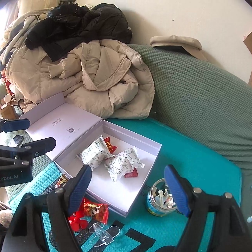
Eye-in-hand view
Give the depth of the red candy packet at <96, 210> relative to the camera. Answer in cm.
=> Looking through the camera, the red candy packet at <96, 210> is about 20.4 cm away.
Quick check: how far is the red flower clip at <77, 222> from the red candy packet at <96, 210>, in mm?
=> The 3D distance between the red flower clip at <77, 222> and the red candy packet at <96, 210> comes to 53 mm.
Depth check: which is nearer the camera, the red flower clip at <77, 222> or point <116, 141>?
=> When the red flower clip at <77, 222> and point <116, 141> are compared by distance to the camera, the closer is the red flower clip at <77, 222>.
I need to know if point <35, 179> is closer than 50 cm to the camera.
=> yes
